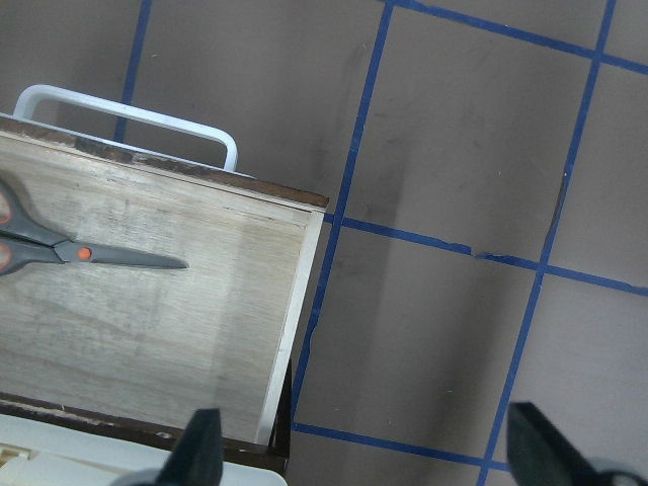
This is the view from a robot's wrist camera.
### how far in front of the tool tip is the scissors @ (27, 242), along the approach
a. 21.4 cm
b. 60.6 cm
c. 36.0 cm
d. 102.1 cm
a. 21.4 cm

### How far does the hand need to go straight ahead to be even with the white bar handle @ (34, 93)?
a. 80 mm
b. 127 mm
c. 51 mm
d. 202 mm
d. 202 mm

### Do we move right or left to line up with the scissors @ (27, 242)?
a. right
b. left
b. left

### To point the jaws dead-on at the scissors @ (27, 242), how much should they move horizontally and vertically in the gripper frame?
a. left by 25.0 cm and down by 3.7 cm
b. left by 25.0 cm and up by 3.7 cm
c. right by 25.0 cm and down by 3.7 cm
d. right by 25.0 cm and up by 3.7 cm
b. left by 25.0 cm and up by 3.7 cm

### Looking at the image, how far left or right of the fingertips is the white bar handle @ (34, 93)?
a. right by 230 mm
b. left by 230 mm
b. left by 230 mm

